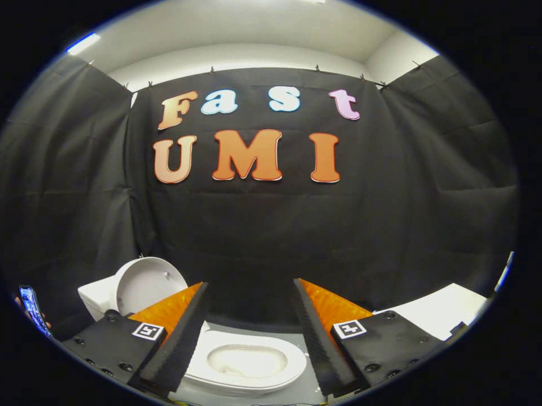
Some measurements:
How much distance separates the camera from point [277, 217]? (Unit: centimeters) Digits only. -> 98.4
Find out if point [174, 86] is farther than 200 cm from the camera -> No.
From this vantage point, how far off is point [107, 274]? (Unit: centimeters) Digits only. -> 69.8
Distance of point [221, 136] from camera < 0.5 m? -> No.
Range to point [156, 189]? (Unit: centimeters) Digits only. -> 103.5
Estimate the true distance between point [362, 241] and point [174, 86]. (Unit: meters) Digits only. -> 1.879
